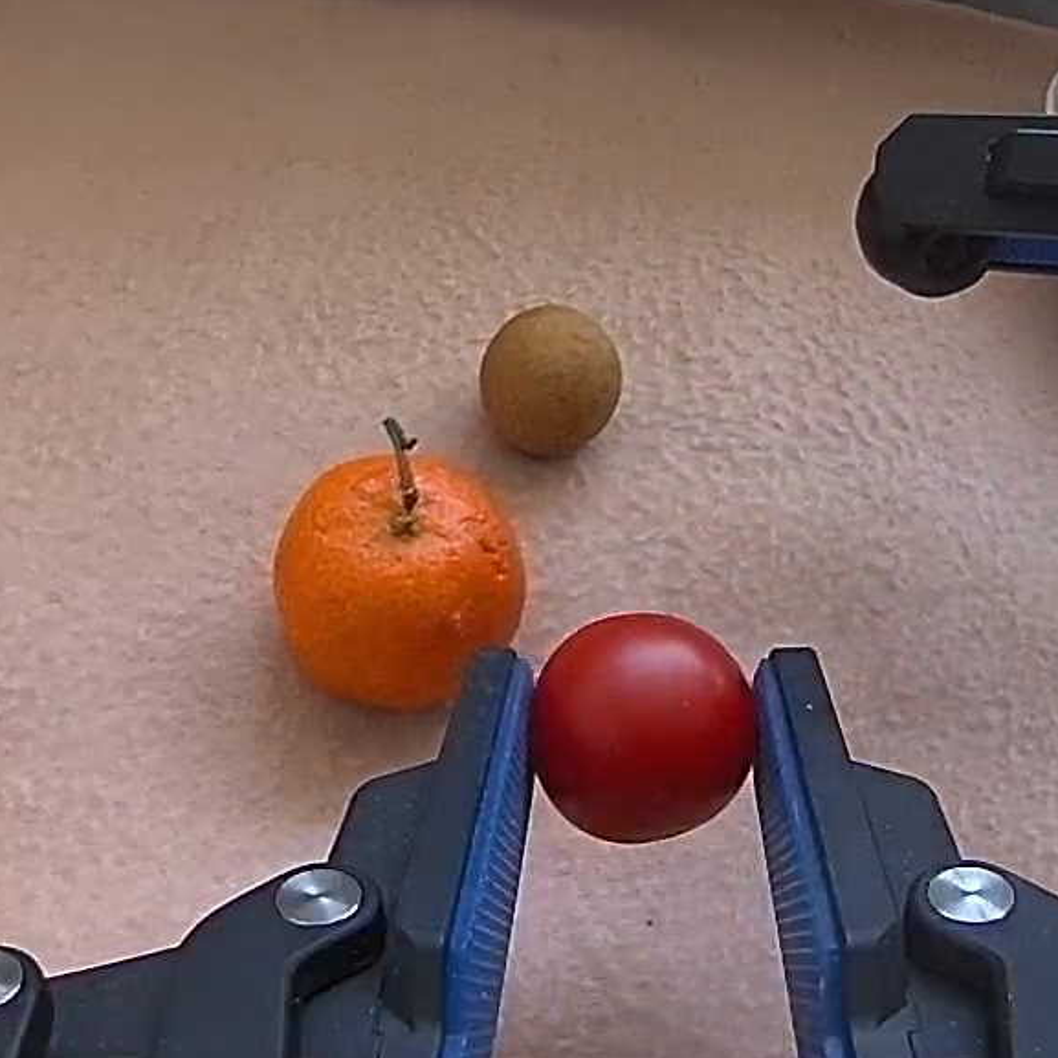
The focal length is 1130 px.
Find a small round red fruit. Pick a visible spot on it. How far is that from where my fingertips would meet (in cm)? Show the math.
Where the fingertips would meet: at (644, 686), depth ~ 13.1 cm
Small round red fruit: at (640, 699), depth ~ 11.0 cm
Forward = object depth - fingertip depth = 11.0 - 13.1 = -2.1 cm
Right of the fingertips ~ 0.0 cm
Down from the fingertips ~ -0.4 cm
Straight-line distance = sqrt(forward**2 + right**2 + down**2) = sqrt((-2.1)**2 + 0.0**2 + (-0.4)**2) = 2.1 cm
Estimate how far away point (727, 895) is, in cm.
15.1
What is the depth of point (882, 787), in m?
0.096
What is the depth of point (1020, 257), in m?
0.188
